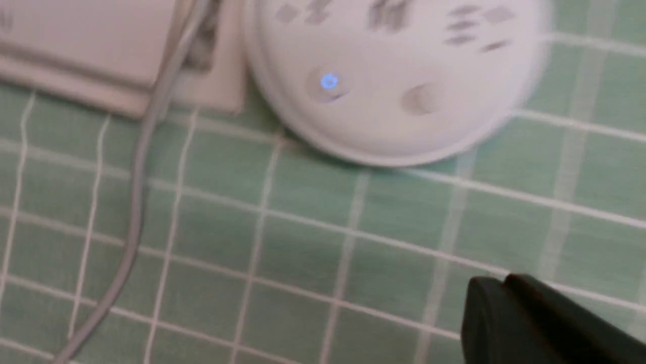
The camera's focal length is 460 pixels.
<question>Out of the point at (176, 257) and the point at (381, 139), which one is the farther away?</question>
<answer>point at (176, 257)</answer>
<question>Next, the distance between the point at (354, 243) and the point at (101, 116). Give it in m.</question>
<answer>0.16</answer>
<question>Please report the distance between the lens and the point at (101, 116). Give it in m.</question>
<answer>0.25</answer>
